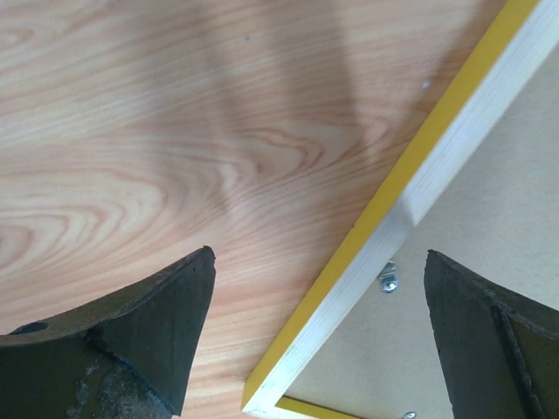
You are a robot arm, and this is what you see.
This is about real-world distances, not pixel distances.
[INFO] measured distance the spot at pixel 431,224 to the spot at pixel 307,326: 3.0 inches.
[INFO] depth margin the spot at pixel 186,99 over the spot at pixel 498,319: 2.7 inches.
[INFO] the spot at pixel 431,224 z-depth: 6.8 inches.
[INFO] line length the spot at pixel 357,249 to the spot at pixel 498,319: 3.2 inches.
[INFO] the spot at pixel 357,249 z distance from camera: 6.3 inches.
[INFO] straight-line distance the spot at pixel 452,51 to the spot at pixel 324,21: 1.9 inches.
